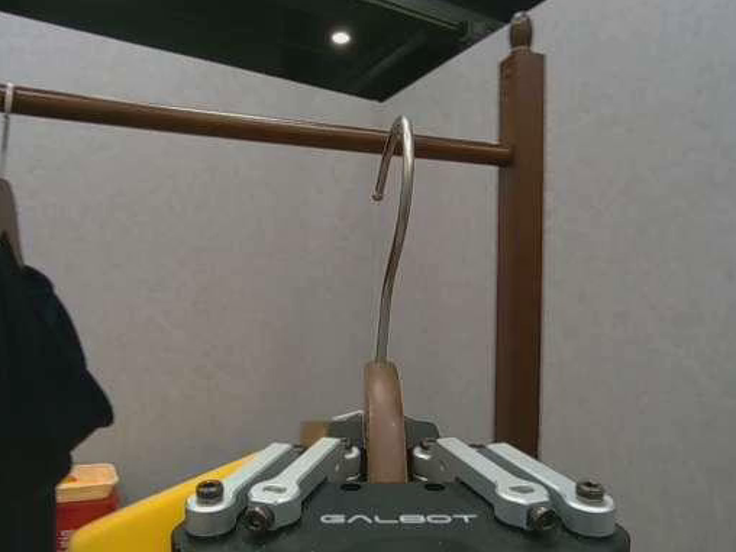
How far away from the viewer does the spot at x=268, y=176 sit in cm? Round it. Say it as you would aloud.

two hundred thirty-two centimetres

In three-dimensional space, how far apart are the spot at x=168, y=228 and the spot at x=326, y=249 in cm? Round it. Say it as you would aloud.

sixty-five centimetres

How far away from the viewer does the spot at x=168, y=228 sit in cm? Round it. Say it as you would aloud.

two hundred thirteen centimetres

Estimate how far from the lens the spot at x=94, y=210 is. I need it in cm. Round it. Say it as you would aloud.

two hundred two centimetres

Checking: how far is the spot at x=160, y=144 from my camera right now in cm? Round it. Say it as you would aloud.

two hundred nine centimetres

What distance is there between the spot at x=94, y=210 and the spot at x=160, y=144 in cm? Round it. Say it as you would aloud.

thirty-four centimetres

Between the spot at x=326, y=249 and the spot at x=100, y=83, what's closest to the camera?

the spot at x=100, y=83

